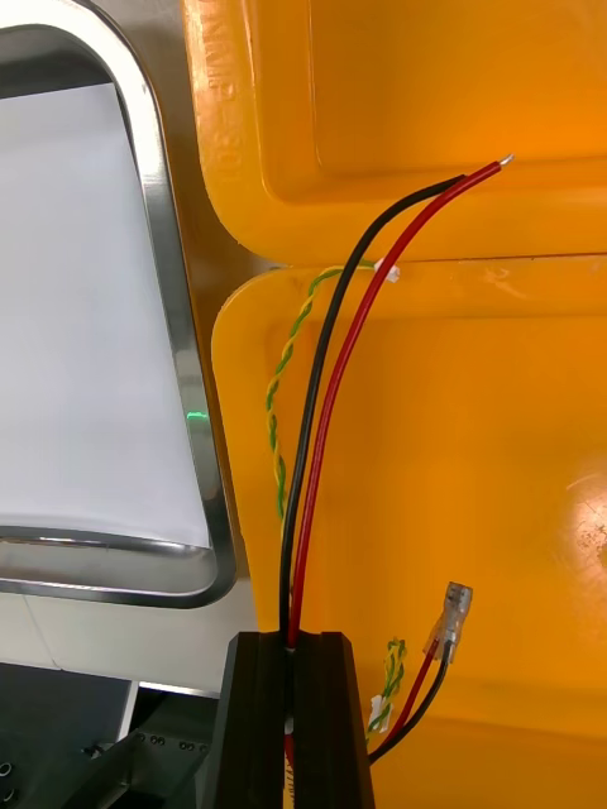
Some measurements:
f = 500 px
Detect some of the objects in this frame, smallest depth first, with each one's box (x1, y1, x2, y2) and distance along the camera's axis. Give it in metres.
silver metal tray: [0, 0, 235, 608], 0.159 m
yellow plastic tray: [182, 0, 607, 267], 0.173 m
yellow plastic tray: [212, 257, 607, 809], 0.217 m
white paper sheet: [0, 85, 209, 547], 0.252 m

